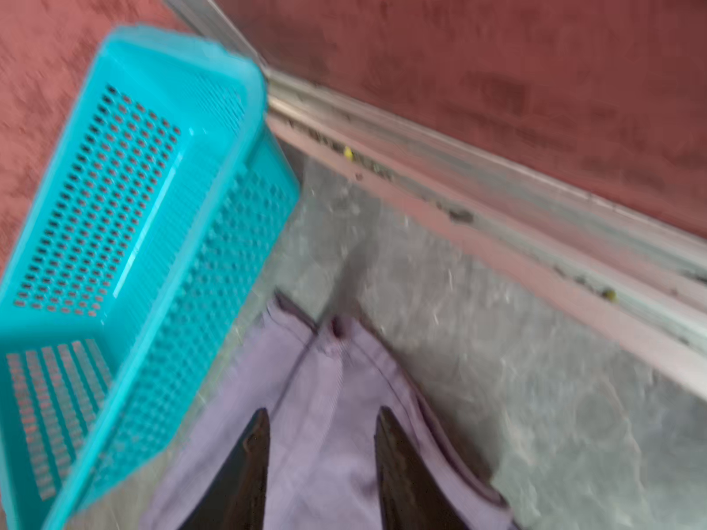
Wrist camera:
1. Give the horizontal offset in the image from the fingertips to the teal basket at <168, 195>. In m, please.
0.178 meters to the left.
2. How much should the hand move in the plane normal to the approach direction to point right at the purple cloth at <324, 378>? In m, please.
0.007 meters to the right / 0.090 meters down.
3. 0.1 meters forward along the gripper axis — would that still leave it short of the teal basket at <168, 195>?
Yes.
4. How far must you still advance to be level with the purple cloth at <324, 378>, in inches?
4.0 inches.
